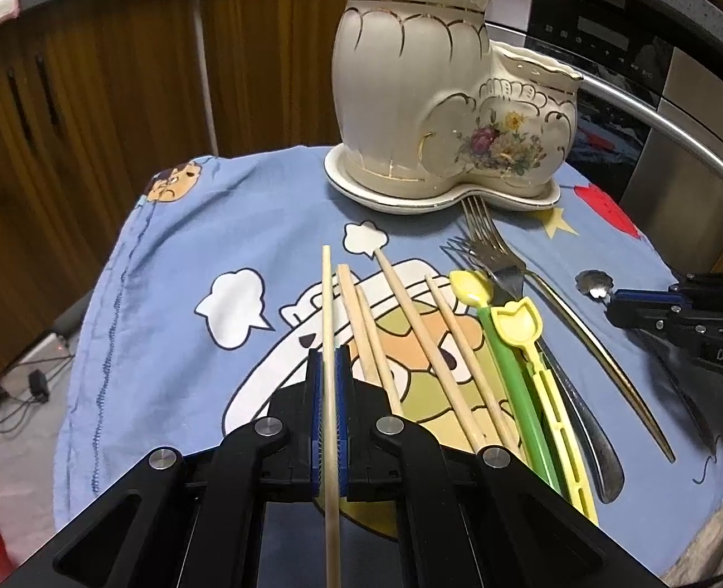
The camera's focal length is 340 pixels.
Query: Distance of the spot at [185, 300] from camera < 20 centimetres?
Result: Yes
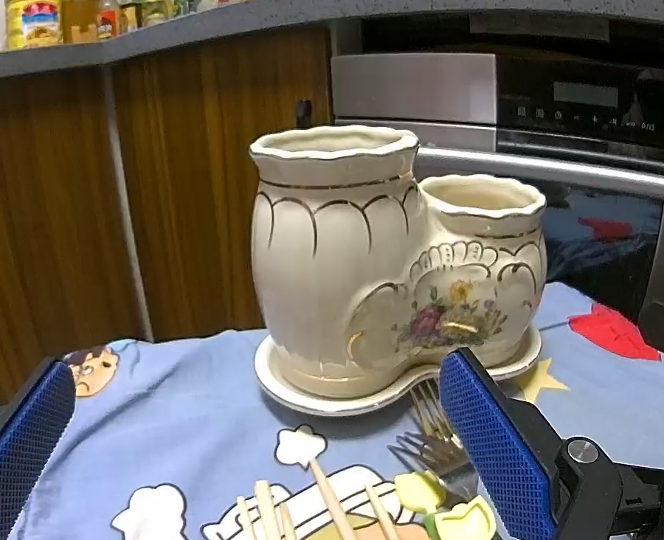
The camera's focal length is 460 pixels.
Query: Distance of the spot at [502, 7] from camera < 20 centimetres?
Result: No
